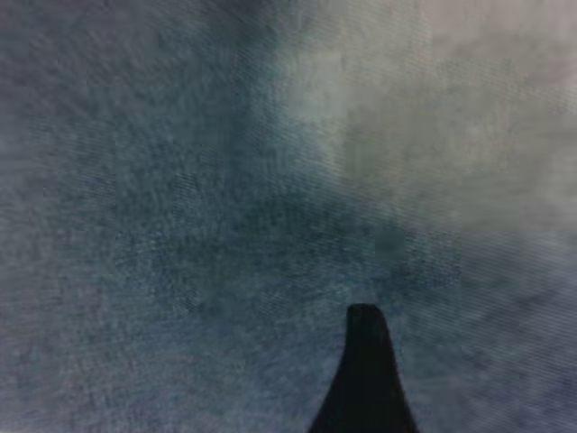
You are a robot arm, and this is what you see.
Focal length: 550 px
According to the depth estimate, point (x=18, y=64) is 15.6 cm from the camera.
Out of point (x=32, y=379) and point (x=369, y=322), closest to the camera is point (x=369, y=322).
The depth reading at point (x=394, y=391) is 9.1 cm.
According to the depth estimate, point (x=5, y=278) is 17.3 cm from the camera.
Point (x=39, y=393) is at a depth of 18.0 cm.
